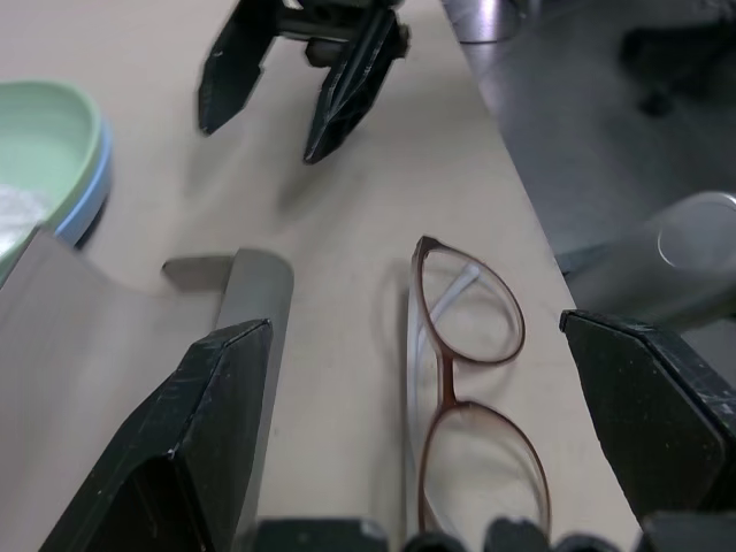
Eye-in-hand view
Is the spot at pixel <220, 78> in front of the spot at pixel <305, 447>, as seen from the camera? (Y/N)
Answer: N
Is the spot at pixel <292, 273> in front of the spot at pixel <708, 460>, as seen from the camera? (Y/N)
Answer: N
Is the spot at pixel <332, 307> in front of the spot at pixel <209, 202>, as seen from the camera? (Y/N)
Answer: Y
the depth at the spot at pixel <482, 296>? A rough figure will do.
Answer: 19 cm
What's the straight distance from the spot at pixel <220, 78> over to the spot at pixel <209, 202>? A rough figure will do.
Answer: 6 cm
